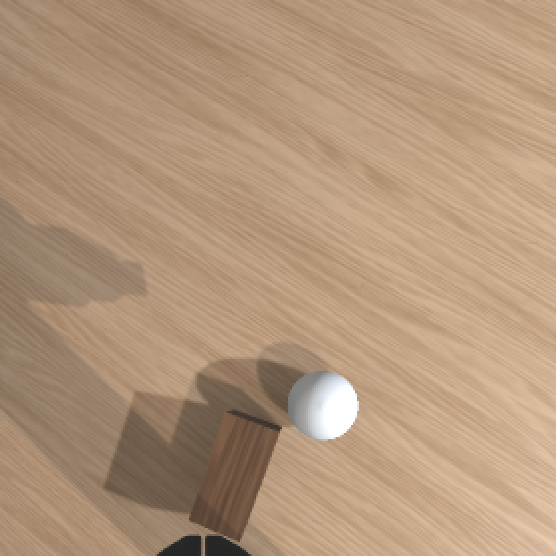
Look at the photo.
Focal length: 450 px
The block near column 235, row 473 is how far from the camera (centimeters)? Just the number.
23.6
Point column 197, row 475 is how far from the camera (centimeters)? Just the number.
26.8
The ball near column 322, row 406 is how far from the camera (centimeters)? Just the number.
23.8
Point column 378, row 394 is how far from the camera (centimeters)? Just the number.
27.7
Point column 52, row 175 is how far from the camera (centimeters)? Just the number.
32.5
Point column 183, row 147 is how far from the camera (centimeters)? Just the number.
32.3
